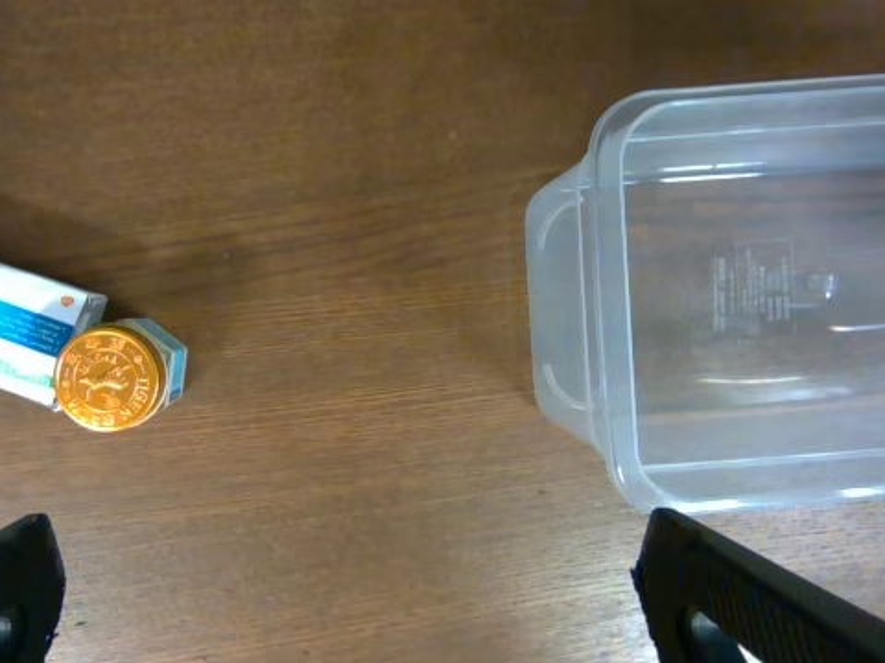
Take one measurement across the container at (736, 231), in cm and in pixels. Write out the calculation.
Actual size ~ 13.0 cm
Edges: (729, 87), (757, 504)
Size in the image = sqrt((757 - 729)**2 + (504 - 87)**2) = 418 px
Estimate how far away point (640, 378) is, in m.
0.29
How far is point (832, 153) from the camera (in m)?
0.28
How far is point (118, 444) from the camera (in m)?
0.27
